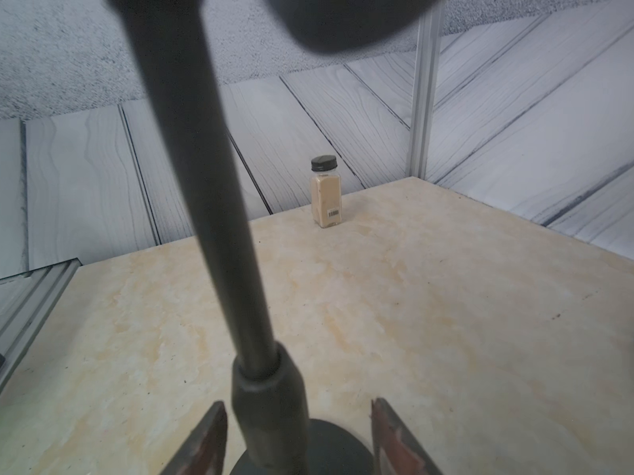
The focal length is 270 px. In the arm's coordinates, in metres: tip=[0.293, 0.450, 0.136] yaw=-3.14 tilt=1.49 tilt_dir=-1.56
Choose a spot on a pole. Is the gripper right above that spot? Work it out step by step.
Pole: at (212, 205)
Where the gripper would land: (302, 405)
Error right in the image ≈ -0.008 m
Error up in the image ≈ -0.010 m, after correcting for the viewing angle (in raw pixels, the point is above the landing spot)
Image right, in the arm's axes = (cos(yaw), sin(yaw)) = (cos(-3.14), sin(-3.14)) = (-1.000, -0.002)
Image up, in the arm's axes = (-sin(yaw), cos(yaw)) = (0.002, -1.000)
Move = error right × image right + error up × image up = -0.008 × (-1.000, -0.002) + (-0.010) × (0.002, -1.000) = (0.008, 0.010) m
New position = tip + move = (0.293, 0.450) + (0.008, 0.010) = (0.301, 0.460) m
Distance to move = √(0.008² + 0.010²) = 0.013 m
Lined up (within 0.02 m)? 0.013 < 0.02, so yes
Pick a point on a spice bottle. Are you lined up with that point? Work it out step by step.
Spice bottle: at (325, 193)
Where the gripper would land: (302, 405)
Error right in the image ≈ 0.030 m
Error up in the image ≈ 0.369 m
Image right, in the arm's axes = (cos(yaw), sin(yaw)) = (cos(-3.14), sin(-3.14)) = (-1.000, -0.002)
Image up, in the arm's axes = (-sin(yaw), cos(yaw)) = (0.002, -1.000)
Move = error right × image right + error up × image up = 0.030 × (-1.000, -0.002) + 0.369 × (0.002, -1.000) = (-0.029, -0.369) m
New position = tip + move = (0.293, 0.450) + (-0.029, -0.369) = (0.264, 0.081) m
Distance to move = √((-0.029)² + (-0.369)²) = 0.370 m
Lined up (within 0.02 m)? 0.370 ≥ 0.02, so no
